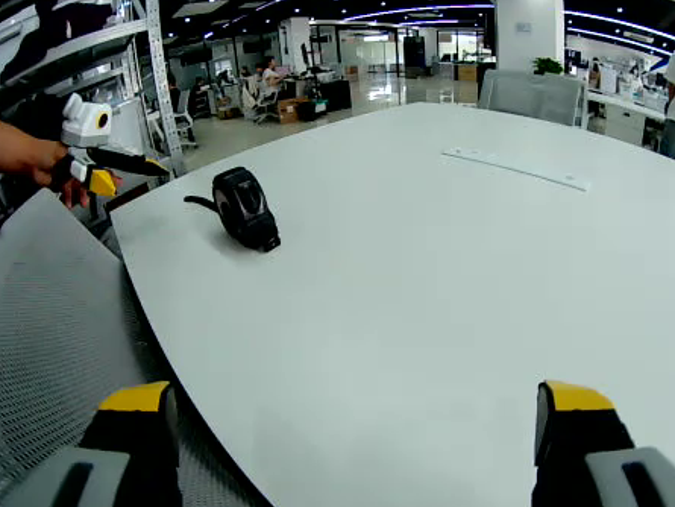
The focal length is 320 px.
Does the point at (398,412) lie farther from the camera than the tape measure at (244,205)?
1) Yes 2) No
2
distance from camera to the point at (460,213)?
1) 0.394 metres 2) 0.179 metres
1
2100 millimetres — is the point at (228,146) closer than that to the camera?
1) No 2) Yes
1
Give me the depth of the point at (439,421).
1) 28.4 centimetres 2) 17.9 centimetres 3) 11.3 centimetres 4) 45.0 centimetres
2
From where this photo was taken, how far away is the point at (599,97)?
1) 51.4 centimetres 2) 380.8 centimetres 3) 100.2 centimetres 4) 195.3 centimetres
4
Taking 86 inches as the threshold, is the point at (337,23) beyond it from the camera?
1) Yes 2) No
1
